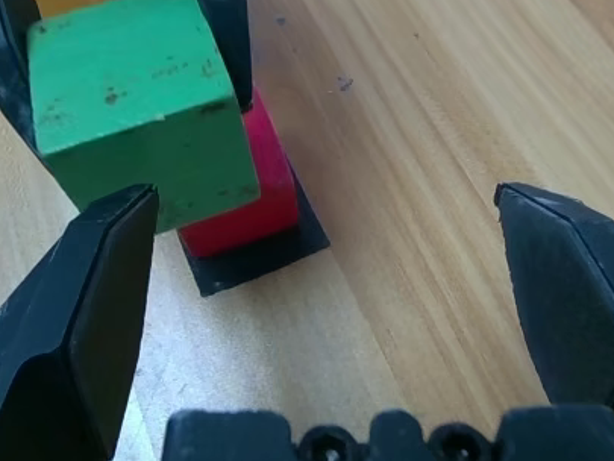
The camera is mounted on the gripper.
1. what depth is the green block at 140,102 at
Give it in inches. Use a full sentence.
The green block at 140,102 has a depth from the camera of 4.7 inches.
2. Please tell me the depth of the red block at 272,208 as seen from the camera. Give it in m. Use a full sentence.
The distance from the camera to the red block at 272,208 is 0.213 meters.
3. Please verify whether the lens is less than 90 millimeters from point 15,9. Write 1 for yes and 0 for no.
0
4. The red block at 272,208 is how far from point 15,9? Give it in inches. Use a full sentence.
The actual distance between point 15,9 and the red block at 272,208 is close to 4.3 inches.
